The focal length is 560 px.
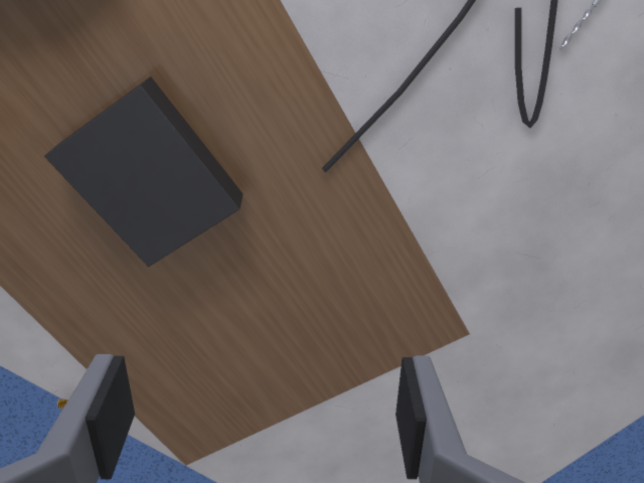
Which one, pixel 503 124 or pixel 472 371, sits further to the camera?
pixel 472 371

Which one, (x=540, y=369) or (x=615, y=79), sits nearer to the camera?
(x=615, y=79)

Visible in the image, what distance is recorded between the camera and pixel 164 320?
1.438 ft

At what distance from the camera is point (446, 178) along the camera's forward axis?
393 millimetres

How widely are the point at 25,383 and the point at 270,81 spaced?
1215mm

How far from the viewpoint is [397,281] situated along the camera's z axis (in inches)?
16.92

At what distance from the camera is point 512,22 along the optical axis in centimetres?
34.6

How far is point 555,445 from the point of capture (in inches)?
20.58

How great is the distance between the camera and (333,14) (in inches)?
13.37

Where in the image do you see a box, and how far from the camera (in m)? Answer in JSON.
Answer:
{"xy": [147, 173], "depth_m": 0.353}

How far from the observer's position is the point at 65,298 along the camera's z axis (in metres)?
0.42

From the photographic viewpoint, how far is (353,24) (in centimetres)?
34.3

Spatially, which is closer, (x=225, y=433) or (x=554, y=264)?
(x=554, y=264)

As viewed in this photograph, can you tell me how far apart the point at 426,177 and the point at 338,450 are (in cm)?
27.2

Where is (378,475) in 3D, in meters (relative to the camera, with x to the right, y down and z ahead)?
(0.054, 0.221, 0.532)

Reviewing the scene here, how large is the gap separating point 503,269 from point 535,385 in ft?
0.42

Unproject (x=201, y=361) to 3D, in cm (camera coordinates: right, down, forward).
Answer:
(-9.8, 9.8, 45.9)

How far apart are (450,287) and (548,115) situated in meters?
0.14
